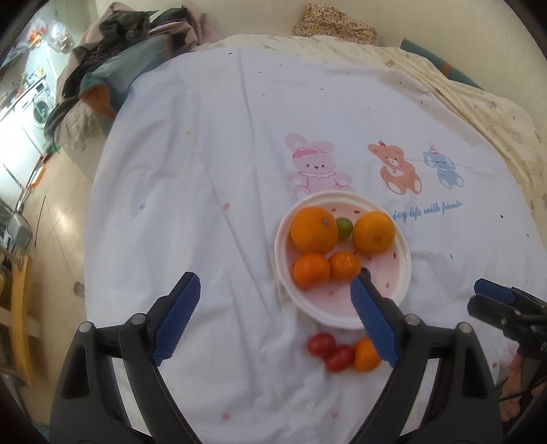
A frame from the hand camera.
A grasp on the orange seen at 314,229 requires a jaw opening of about 2.3 inches.
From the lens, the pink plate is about 9.6 inches away.
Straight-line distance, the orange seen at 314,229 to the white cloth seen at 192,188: 7.3 inches.
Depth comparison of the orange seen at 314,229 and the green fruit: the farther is the green fruit.
